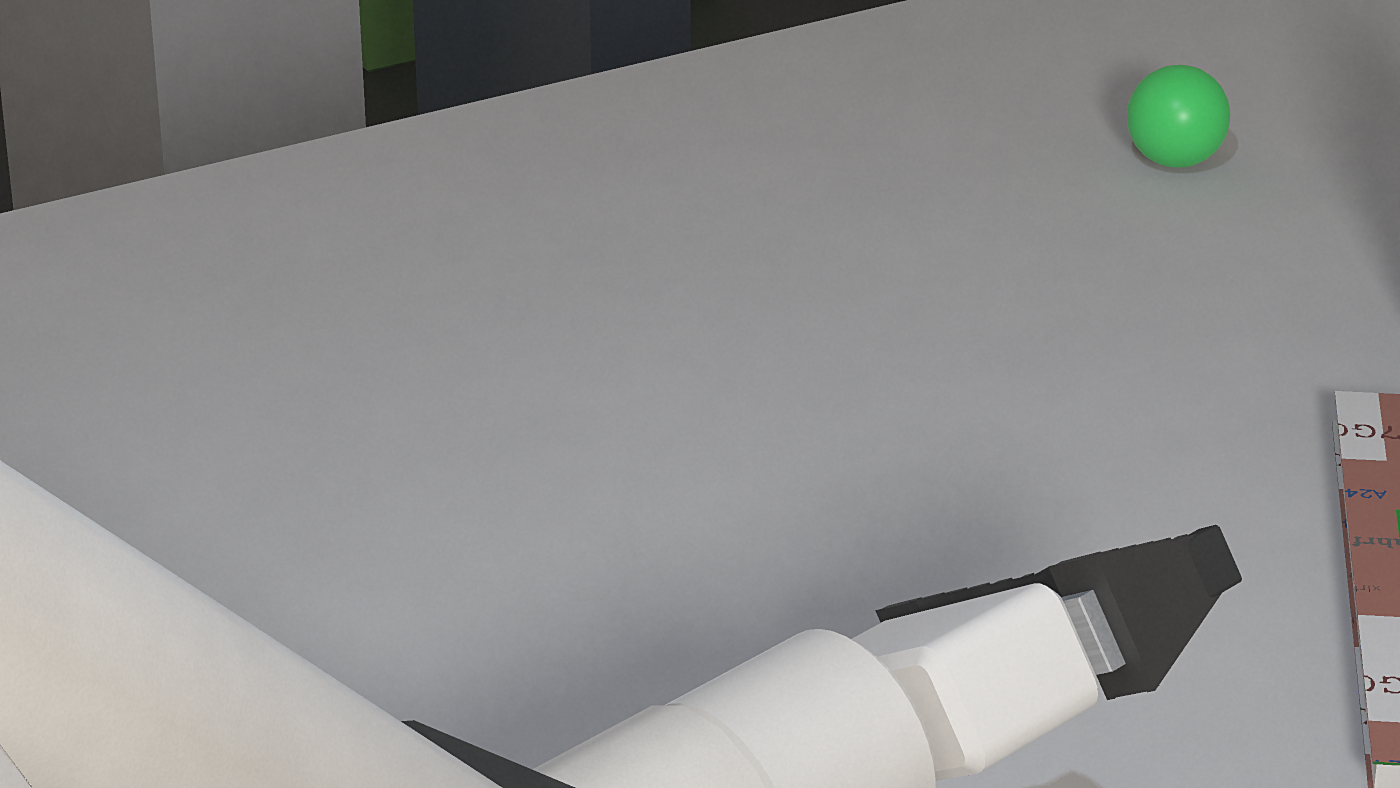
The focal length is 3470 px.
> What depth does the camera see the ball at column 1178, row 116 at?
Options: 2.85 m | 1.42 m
1.42 m
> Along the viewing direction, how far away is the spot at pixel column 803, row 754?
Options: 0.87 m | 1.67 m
0.87 m
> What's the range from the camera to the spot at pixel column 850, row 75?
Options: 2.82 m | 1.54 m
1.54 m
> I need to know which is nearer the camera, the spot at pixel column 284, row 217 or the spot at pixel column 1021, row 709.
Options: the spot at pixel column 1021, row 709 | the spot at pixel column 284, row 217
the spot at pixel column 1021, row 709
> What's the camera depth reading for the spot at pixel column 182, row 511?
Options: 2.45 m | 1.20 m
1.20 m
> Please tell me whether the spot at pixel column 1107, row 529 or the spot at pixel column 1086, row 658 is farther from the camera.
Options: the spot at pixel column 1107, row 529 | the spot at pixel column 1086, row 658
the spot at pixel column 1107, row 529
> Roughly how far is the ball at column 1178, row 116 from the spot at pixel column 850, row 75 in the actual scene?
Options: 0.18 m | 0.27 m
0.18 m
